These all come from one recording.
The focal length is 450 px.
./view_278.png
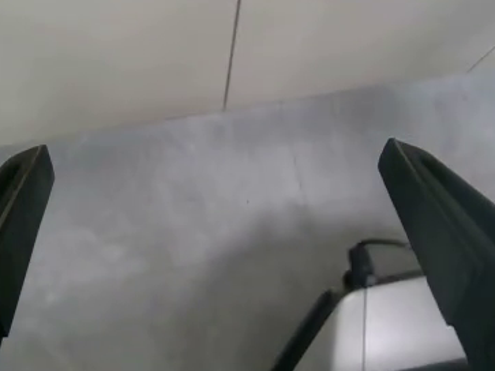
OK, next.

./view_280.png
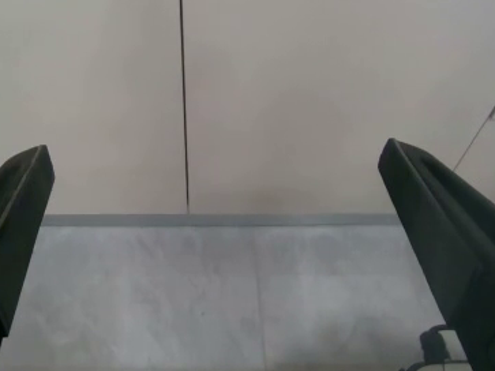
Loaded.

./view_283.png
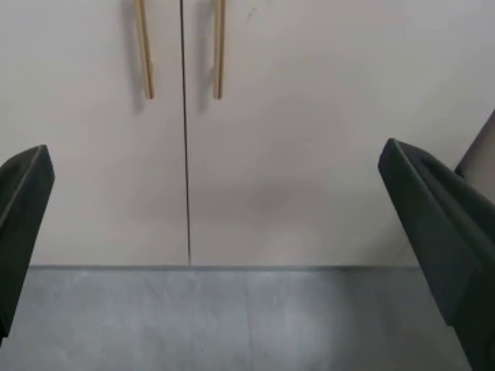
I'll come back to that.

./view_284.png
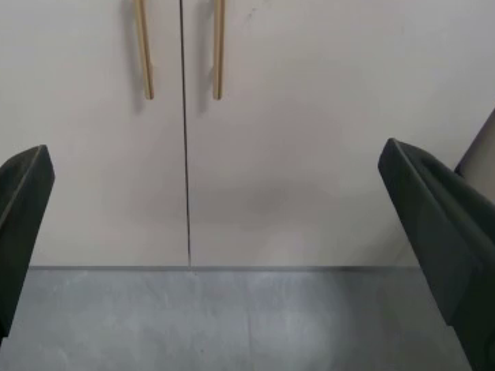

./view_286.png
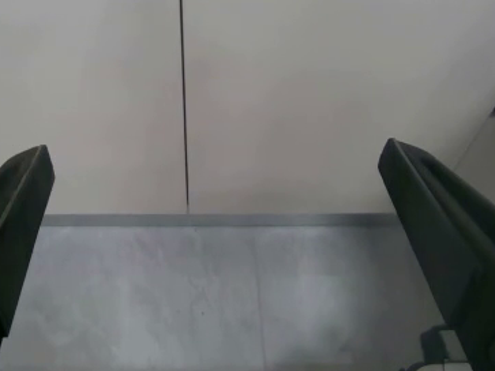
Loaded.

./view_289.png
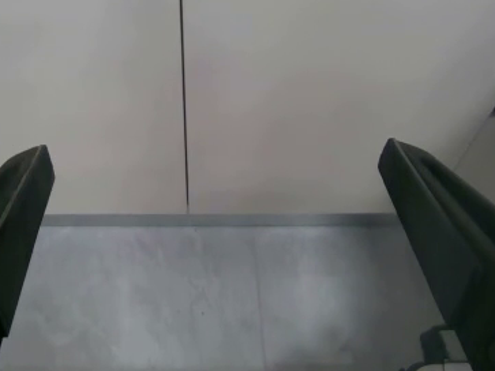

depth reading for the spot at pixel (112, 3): 430 mm
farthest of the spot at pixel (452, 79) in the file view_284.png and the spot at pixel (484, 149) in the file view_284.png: the spot at pixel (484, 149) in the file view_284.png
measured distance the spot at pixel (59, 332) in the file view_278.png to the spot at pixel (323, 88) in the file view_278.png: 549 mm
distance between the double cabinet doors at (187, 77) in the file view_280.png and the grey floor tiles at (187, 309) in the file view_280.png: 397 mm
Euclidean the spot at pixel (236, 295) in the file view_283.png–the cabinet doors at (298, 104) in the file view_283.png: 512 mm
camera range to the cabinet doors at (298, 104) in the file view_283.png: 553 mm
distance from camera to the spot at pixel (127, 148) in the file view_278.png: 750 mm
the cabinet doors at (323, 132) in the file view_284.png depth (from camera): 596 mm
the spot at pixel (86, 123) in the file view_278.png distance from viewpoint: 599 mm
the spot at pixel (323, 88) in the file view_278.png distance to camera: 668 mm
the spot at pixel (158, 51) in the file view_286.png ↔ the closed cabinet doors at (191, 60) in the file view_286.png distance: 38 mm
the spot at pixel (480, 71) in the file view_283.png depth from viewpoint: 542 mm
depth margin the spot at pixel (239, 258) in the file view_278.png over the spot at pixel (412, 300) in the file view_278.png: 210 mm
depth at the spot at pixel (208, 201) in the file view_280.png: 697 mm
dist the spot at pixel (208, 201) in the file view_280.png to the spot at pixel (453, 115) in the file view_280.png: 357 mm
